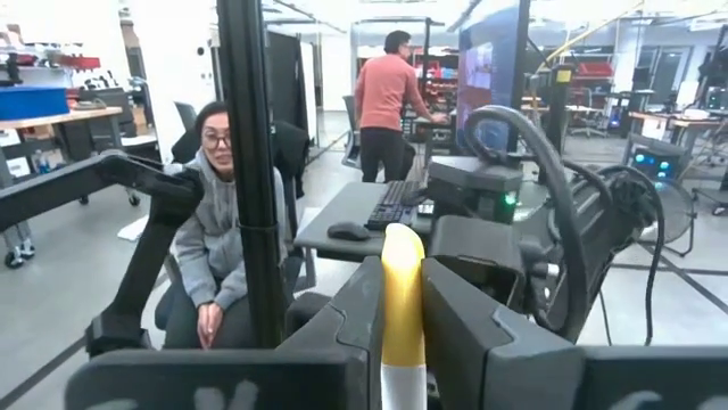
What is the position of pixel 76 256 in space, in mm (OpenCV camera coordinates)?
(-2123, 368, 2689)

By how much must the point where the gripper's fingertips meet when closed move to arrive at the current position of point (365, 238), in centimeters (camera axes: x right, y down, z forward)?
(-0.9, 7.0, 91.9)

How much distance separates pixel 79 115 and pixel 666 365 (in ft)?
12.09

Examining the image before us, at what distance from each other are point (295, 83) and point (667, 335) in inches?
166.45

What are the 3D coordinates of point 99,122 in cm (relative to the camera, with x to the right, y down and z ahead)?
(-246.6, -78.3, 339.2)

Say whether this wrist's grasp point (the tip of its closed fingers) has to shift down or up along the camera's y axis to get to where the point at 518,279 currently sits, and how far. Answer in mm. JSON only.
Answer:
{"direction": "down", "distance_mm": 21}

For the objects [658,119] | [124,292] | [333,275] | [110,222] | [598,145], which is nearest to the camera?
[124,292]

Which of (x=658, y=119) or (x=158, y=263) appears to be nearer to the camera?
(x=158, y=263)

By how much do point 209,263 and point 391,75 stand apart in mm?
2270

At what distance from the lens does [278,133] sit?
1534 mm

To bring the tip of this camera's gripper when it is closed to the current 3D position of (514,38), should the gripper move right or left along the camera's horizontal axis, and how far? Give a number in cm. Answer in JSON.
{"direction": "right", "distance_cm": 25.3}

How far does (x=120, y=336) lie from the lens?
523mm

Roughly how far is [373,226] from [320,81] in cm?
454.8

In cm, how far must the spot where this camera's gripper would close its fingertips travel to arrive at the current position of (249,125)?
32.4

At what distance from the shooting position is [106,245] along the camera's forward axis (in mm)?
2869

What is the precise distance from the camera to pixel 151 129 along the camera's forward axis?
4.01 meters

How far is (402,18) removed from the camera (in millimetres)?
4584

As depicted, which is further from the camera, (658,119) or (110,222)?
(658,119)

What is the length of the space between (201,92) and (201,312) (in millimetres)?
3130

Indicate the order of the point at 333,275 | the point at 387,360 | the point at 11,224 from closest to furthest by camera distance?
the point at 387,360
the point at 11,224
the point at 333,275

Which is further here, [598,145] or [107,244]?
[598,145]

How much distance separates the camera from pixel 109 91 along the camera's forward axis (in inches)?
136.40

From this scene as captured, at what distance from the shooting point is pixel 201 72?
3.66m

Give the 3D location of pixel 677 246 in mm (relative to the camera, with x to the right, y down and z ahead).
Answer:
(2614, 332, 3055)

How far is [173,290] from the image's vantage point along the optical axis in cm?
130.1

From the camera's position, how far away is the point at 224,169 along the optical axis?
3.820 ft

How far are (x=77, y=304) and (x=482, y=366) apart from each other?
9.063 ft
